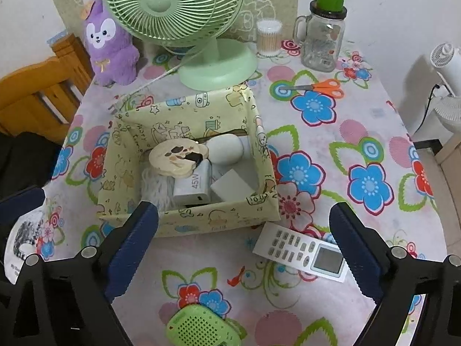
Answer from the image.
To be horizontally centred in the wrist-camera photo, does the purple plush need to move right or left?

right

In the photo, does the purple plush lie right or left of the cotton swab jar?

left

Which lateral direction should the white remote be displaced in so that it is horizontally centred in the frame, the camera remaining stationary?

left

